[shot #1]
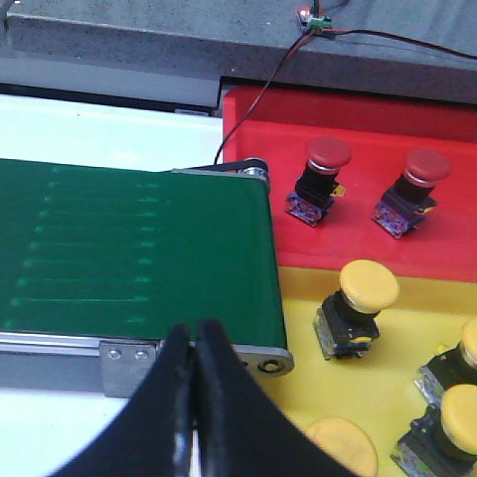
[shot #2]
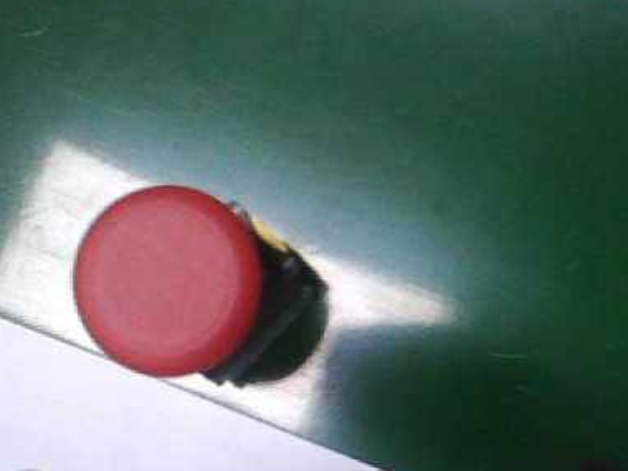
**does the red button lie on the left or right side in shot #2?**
left

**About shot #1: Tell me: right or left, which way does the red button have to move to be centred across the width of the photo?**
left

